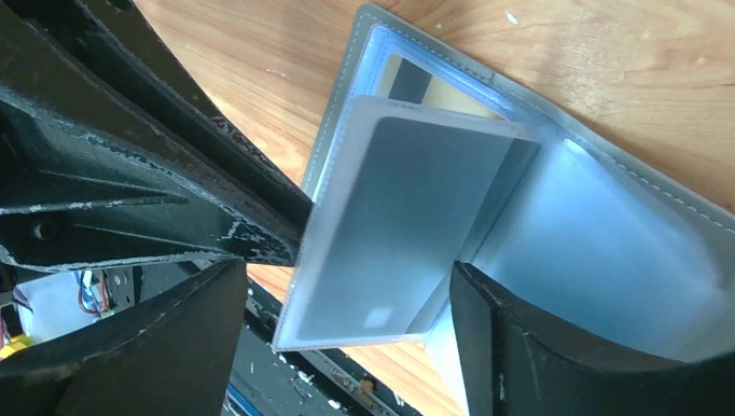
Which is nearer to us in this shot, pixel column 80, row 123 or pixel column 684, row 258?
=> Weighing pixel column 80, row 123 against pixel column 684, row 258 for camera distance, the nearer is pixel column 80, row 123.
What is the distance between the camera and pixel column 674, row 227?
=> Pixel column 674, row 227 is at a depth of 0.121 metres.
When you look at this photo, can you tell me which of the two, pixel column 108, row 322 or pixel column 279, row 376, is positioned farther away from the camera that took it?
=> Comparing pixel column 279, row 376 and pixel column 108, row 322, the more distant object is pixel column 279, row 376.
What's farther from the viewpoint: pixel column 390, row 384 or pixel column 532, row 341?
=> Comparing pixel column 532, row 341 and pixel column 390, row 384, the more distant object is pixel column 390, row 384.
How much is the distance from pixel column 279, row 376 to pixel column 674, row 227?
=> Pixel column 674, row 227 lies at a distance from pixel column 279, row 376 of about 0.220 metres.
